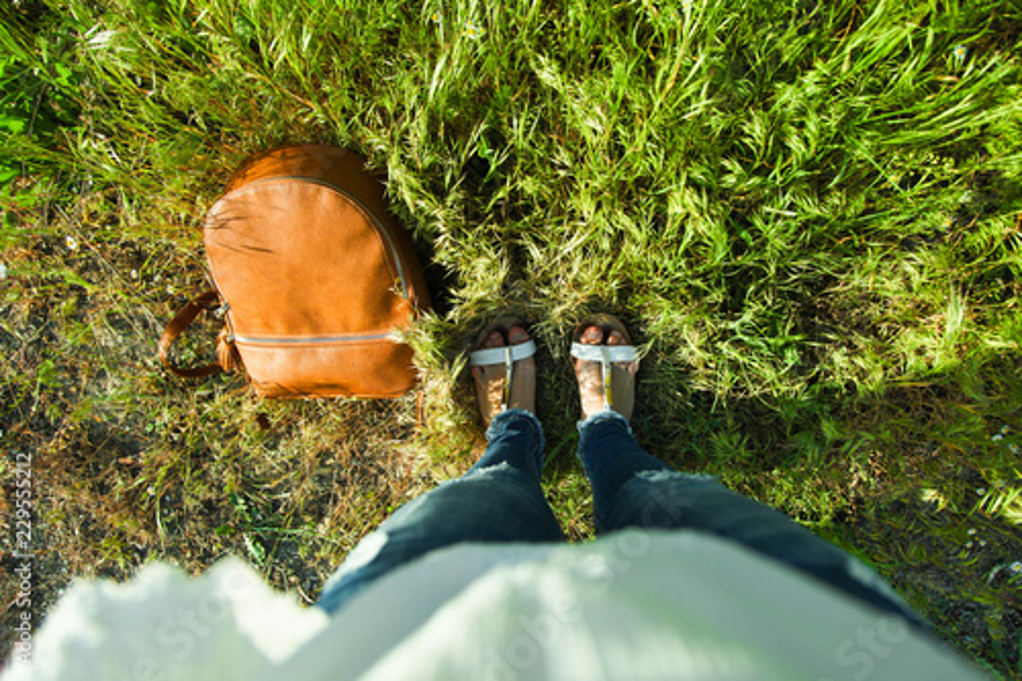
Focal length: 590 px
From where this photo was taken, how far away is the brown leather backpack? The brown leather backpack sits about 75.3 centimeters away.
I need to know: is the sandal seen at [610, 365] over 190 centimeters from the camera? no
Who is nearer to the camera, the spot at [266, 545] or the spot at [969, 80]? The spot at [969, 80].
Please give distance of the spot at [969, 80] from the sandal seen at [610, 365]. Just about 53.9 centimeters.
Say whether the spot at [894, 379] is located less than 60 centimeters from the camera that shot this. no
